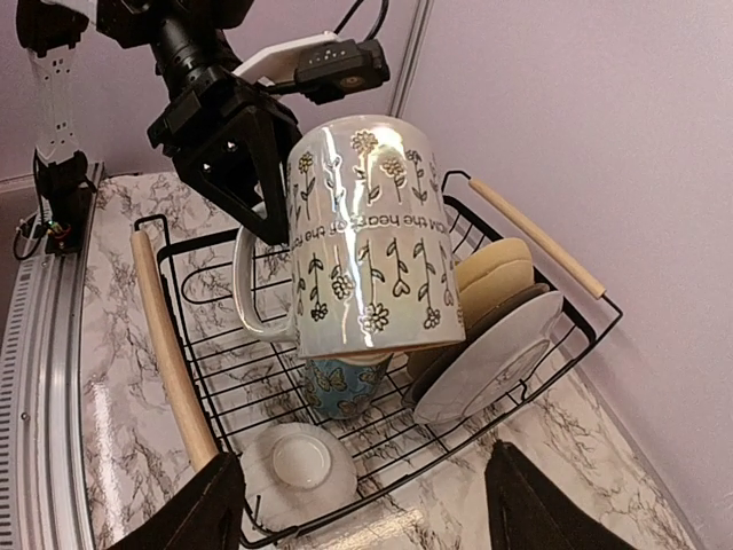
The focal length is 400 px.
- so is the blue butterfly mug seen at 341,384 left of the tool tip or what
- yes
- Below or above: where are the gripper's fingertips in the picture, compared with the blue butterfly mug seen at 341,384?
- below
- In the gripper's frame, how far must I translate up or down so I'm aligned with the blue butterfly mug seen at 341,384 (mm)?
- 176 millimetres down
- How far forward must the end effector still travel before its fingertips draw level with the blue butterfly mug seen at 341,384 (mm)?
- 224 millimetres
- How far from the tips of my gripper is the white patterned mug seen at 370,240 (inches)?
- 4.1 inches
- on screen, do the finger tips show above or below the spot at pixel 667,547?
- above
